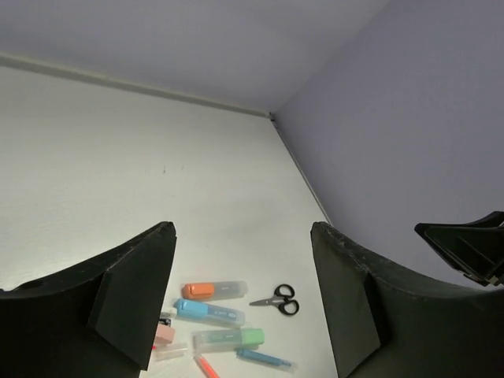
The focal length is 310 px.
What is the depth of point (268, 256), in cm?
61.1
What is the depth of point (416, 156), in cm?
76.0
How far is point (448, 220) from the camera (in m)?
0.72
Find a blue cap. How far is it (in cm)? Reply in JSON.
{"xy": [187, 309], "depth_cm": 42.4}
